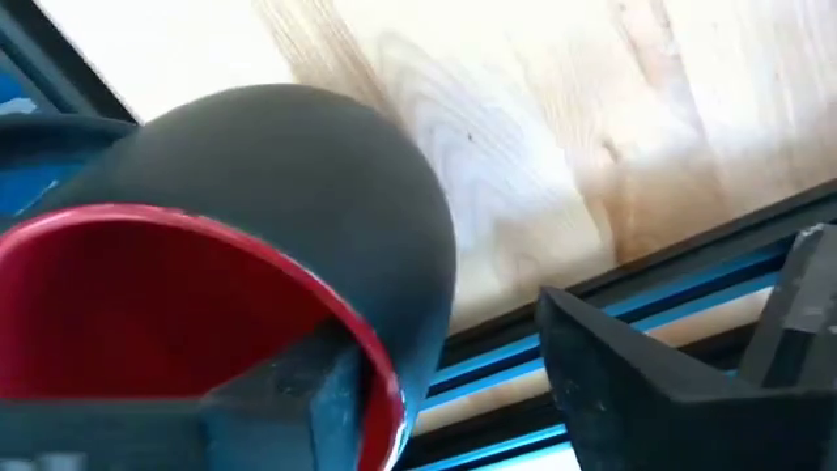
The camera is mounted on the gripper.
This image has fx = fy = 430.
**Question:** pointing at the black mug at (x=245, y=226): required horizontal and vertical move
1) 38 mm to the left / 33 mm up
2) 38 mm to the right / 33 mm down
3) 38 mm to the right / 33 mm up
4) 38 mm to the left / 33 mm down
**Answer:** 1)

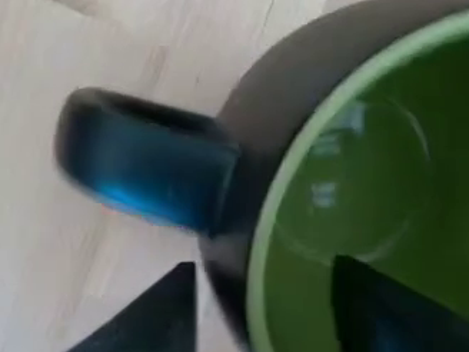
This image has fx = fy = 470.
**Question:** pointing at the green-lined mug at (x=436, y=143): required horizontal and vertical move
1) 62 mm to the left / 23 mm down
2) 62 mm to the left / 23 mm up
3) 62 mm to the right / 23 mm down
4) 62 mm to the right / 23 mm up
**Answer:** 4)

